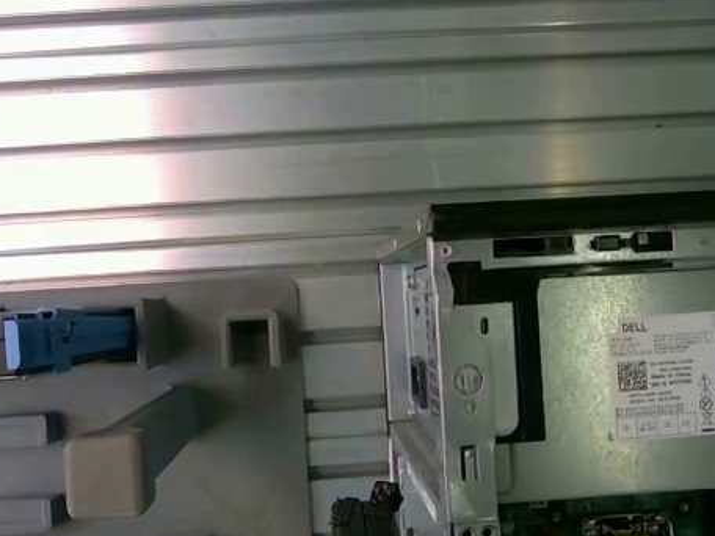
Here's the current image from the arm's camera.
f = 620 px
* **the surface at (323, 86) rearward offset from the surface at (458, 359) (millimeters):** 175
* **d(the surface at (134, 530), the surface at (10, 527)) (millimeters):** 67
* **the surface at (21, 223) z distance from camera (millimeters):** 357
